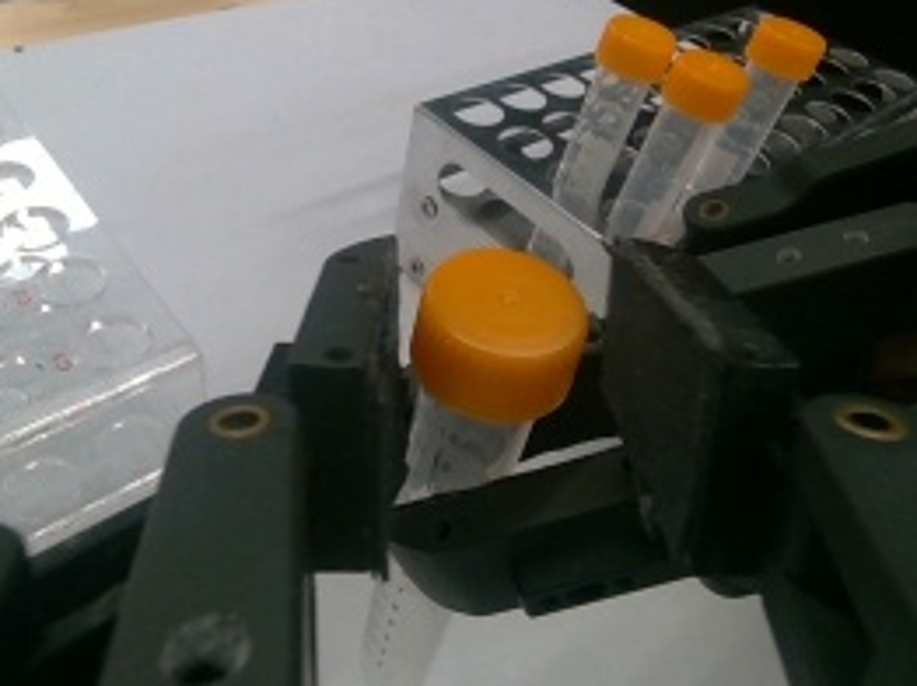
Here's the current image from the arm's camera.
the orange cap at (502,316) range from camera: 9.7 centimetres
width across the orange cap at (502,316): 2.0 centimetres
